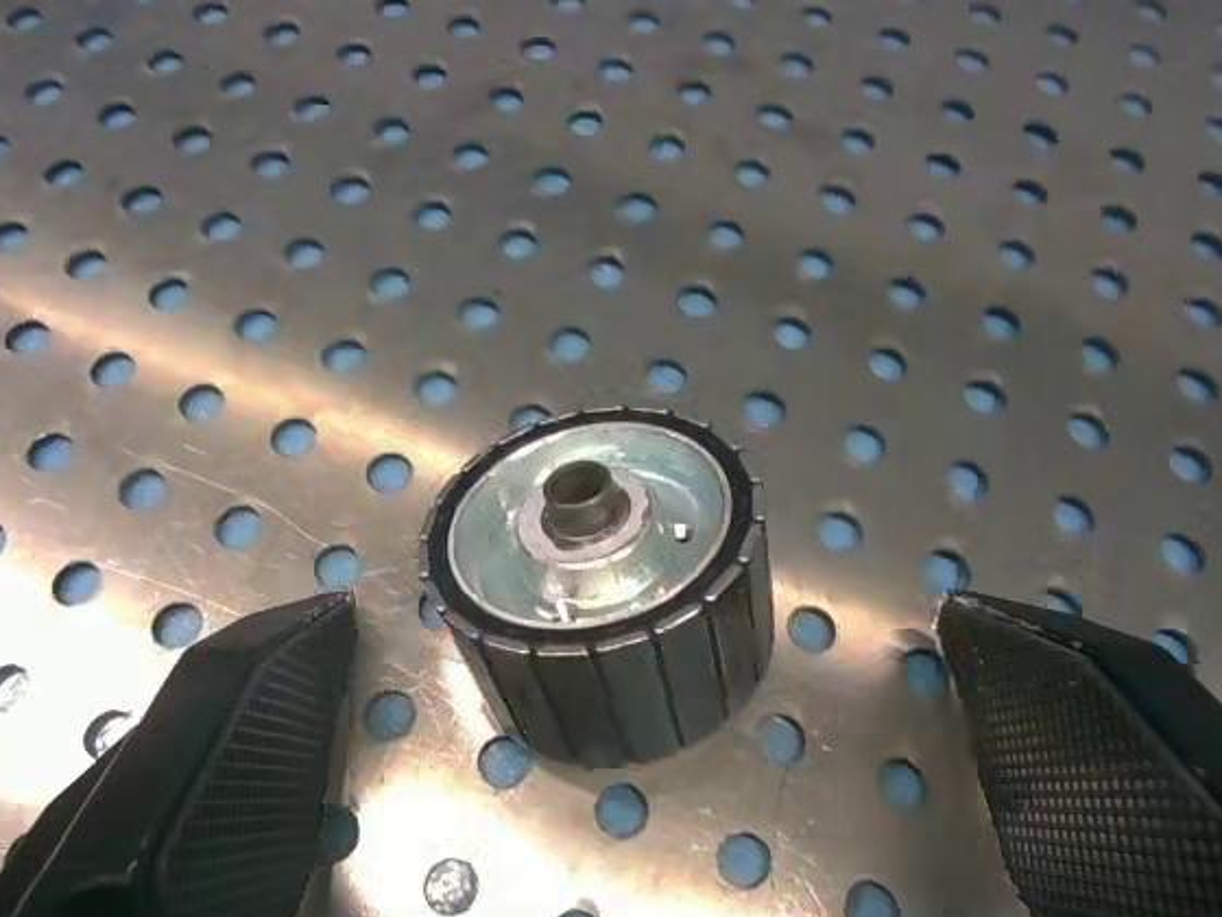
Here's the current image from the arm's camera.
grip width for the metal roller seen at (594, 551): 1.4in
